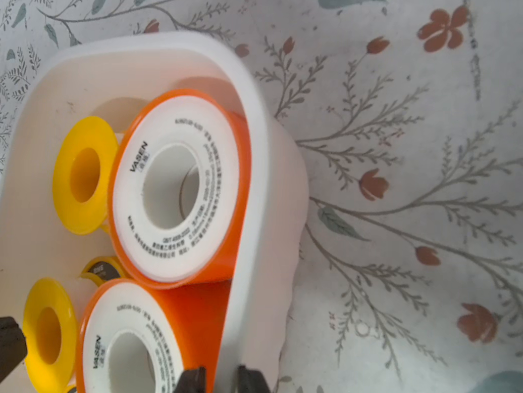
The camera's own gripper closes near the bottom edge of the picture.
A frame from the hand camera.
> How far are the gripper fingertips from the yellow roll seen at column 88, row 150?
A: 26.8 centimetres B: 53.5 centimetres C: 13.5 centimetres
C
